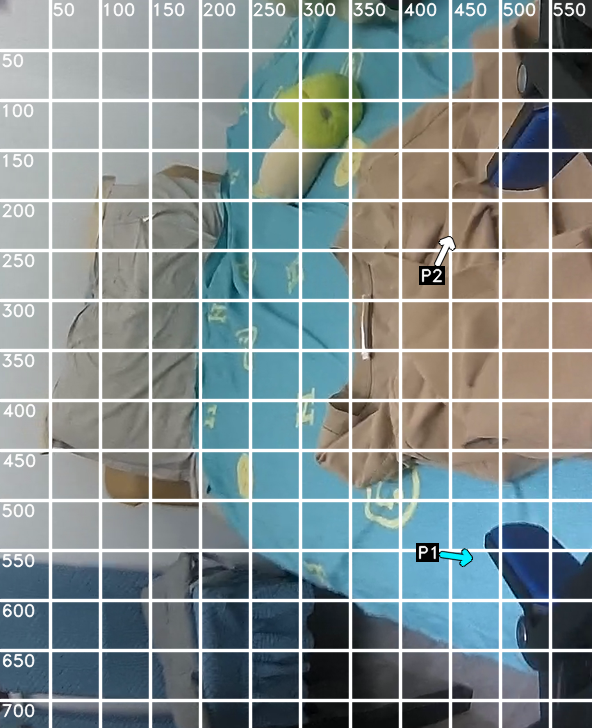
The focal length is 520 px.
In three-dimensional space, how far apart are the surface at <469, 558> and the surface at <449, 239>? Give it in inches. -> about 9.0 inches
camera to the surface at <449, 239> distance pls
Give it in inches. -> about 13.9 inches
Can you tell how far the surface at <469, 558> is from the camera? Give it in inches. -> about 12.9 inches
